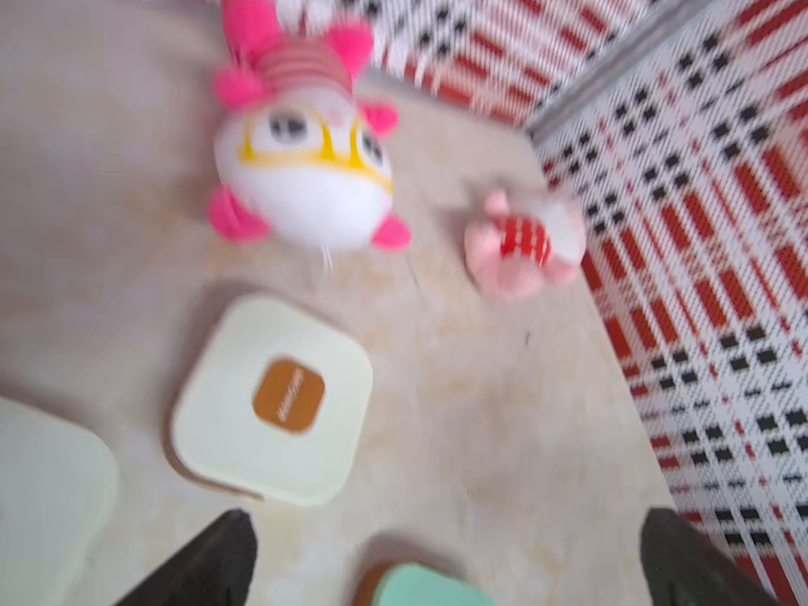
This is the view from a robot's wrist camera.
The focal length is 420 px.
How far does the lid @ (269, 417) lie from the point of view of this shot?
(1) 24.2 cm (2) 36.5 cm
(1)
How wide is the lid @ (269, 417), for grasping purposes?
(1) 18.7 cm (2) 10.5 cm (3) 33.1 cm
(2)
